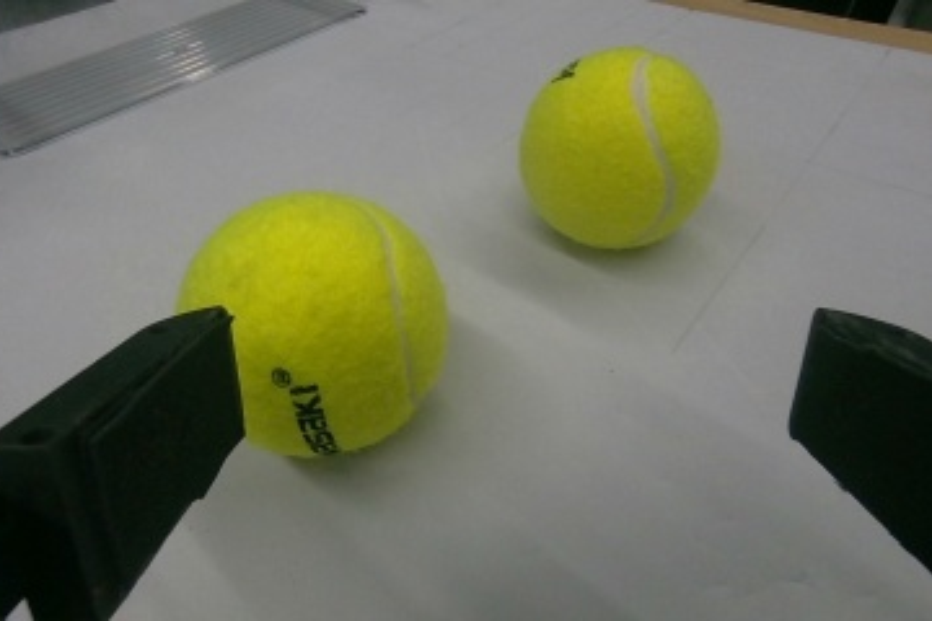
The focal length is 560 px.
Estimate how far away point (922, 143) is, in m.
0.250
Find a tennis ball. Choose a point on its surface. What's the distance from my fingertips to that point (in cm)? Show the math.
Where the fingertips would meet: pixel (511, 353), depth ≈ 11.2 cm
Tennis ball: pixel (314, 265), depth ≈ 11.4 cm
Forward = object depth - fingertip depth = 11.4 - 11.2 = 0.2 cm
Right of the fingertips ≈ -4.0 cm
Down from the fingertips ≈ -1.8 cm
Distance = √(forward² + right² + down²) = √(0.2² + (-4.0)² + (-1.8)²) = 4.4 cm
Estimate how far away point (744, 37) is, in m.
0.339
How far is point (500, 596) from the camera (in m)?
0.127
